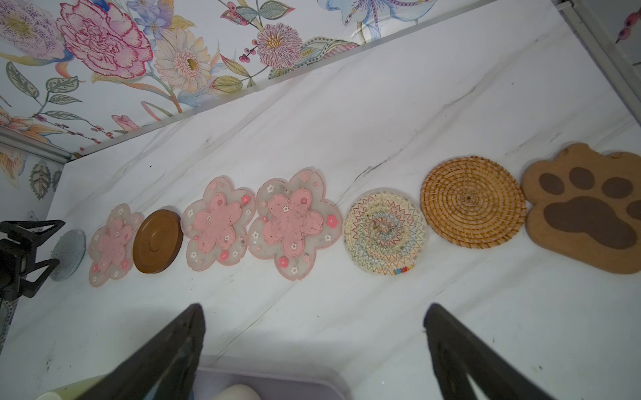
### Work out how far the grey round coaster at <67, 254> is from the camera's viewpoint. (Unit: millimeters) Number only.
500

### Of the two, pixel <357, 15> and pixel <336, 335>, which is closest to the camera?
pixel <336, 335>

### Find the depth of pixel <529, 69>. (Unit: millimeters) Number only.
297

